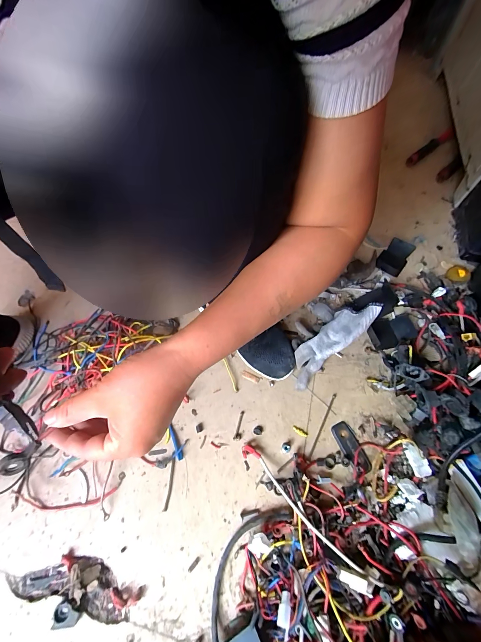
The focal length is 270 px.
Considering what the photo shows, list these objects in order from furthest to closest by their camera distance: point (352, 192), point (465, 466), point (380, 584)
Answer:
point (465, 466)
point (380, 584)
point (352, 192)

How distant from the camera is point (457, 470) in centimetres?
40.6

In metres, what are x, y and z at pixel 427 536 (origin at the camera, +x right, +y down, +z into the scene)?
(0.255, 0.293, 0.369)

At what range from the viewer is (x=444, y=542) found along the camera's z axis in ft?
1.170

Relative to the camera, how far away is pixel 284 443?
44.8 centimetres

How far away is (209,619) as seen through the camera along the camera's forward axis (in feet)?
1.176

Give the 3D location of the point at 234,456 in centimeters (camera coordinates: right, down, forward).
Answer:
(-1.0, 22.3, 44.6)

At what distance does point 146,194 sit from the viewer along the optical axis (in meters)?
0.364

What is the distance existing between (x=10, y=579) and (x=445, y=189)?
1194 mm

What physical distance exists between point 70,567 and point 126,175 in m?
0.543

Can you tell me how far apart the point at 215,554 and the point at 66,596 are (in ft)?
0.673

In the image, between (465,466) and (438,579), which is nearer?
(438,579)

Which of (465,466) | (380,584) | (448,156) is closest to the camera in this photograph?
(380,584)

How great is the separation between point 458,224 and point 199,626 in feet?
2.988

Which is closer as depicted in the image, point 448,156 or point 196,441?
point 196,441

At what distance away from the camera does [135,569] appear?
381mm

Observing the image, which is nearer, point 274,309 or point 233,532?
point 274,309

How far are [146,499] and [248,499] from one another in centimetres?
15.7

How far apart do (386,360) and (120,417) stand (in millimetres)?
471

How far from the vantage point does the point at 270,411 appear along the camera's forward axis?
0.480 metres

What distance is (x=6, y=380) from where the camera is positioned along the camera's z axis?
0.251 m

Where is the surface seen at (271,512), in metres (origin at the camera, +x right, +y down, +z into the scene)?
(0.047, 0.291, 0.410)

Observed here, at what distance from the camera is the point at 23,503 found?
41.4 cm
